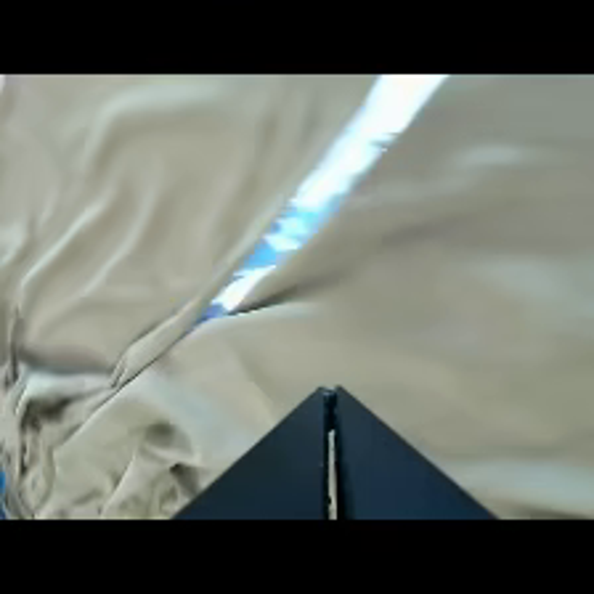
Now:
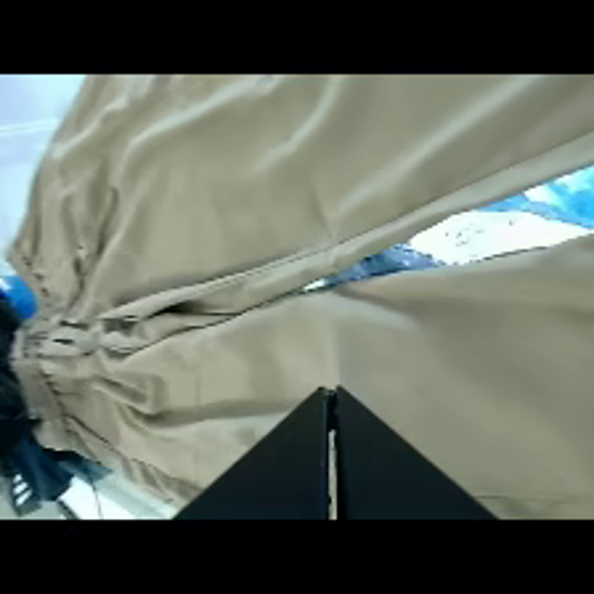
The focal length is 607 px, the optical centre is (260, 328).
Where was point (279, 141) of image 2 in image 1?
[111, 259]
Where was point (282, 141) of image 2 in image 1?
[112, 258]
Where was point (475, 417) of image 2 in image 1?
hidden
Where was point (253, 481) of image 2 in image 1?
on the gripper
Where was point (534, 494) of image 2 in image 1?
hidden
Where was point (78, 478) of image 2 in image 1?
out of view
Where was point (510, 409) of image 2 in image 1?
hidden
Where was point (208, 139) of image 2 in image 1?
[65, 274]
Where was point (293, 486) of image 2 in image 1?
on the gripper
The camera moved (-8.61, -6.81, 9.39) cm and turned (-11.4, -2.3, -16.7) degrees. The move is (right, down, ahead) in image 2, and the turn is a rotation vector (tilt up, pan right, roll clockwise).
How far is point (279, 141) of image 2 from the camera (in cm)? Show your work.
Same point in image 1: (111, 259)
Lens distortion: small
Without the rotation = (111, 259) rotated by (11.4, 2.3, 16.7) degrees = (175, 96)
Shift in x = 175 - 279 = -104 px
Pixels from centre = 175 - 260 = -85 px
Depth = (focal length * move right - pixels from centre * move ahead) / shift = (607 * (-8.61) - (-85) * 9.39) / (-104) = (-5226.27 - (-798.15)) / (-104) = -4428.12 / (-104) = 42.6 cm
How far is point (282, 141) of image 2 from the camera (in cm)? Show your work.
Same point in image 1: (112, 258)
Lens distortion: small
Without the rotation = (112, 258) rotated by (11.4, 2.3, 16.7) degrees = (176, 95)
Shift in x = 176 - 282 = -106 px
Pixels from centre = 176 - 260 = -84 px
Depth = (focal length * move right - pixels from centre * move ahead) / shift = (607 * (-8.61) - (-84) * 9.39) / (-106) = (-5226.27 - (-788.76)) / (-106) = -4437.51 / (-106) = 41.9 cm
